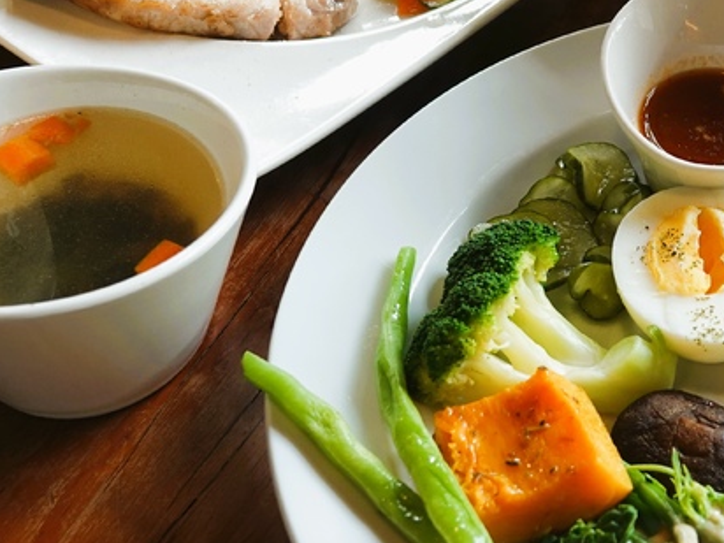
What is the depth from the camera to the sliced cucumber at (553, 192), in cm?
40.4
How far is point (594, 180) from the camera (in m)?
0.406
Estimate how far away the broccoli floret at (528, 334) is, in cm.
35.6
